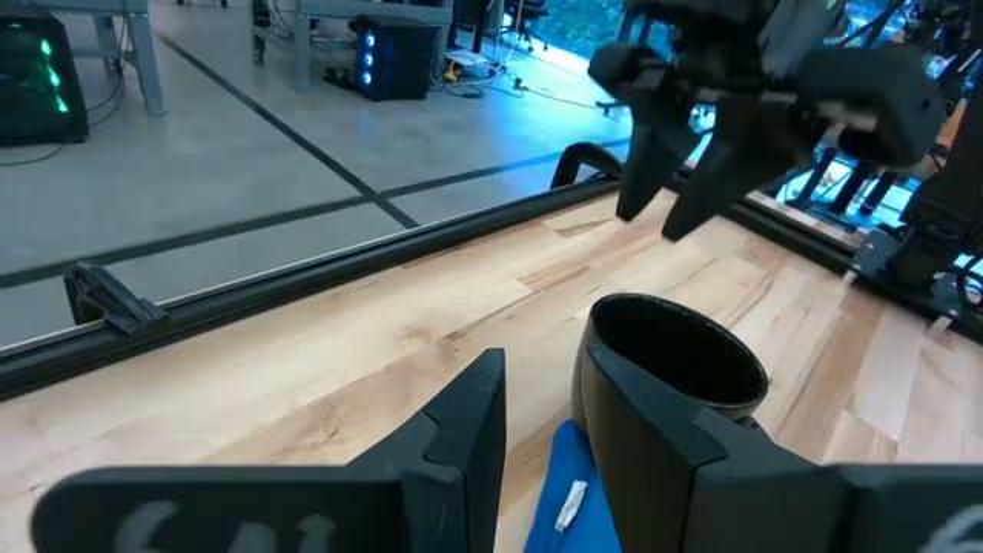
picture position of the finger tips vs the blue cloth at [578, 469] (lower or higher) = Higher
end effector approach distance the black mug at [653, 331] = 22.3 centimeters
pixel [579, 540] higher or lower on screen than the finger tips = Lower
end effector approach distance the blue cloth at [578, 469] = 15.9 centimeters
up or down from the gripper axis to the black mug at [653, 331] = Down
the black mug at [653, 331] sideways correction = Right 10.0 centimeters
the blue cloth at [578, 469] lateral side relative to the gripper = Right
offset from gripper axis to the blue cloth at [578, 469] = Right 4.1 centimeters, down 16.4 centimeters
